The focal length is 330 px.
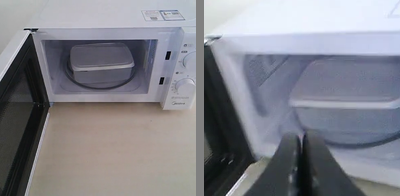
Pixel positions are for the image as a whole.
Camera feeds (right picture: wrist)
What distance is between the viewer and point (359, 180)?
52.0 cm

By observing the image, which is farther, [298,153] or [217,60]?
[217,60]

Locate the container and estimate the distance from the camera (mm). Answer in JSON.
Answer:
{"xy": [353, 94], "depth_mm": 510}

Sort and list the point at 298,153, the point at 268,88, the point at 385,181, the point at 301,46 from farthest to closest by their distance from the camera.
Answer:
the point at 268,88 > the point at 385,181 > the point at 301,46 > the point at 298,153

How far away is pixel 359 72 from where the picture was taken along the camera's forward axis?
56.2 cm

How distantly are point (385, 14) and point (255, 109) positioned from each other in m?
0.29

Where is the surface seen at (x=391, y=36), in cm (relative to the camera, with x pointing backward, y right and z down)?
(-33.4, 9.1, -6.3)

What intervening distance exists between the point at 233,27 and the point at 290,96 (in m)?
0.15

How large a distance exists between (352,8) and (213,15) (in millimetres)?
590

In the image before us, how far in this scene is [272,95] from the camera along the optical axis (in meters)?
0.63

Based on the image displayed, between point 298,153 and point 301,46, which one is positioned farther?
point 301,46

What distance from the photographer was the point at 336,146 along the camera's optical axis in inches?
20.76

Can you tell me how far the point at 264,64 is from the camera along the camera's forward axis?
60.9 centimetres

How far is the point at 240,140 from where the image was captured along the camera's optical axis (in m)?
0.57

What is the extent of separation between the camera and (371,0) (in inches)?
17.09

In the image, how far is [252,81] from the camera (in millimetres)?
571

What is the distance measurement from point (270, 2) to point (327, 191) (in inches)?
21.10

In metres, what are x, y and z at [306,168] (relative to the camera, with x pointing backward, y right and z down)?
(-0.097, 0.001, 0.020)
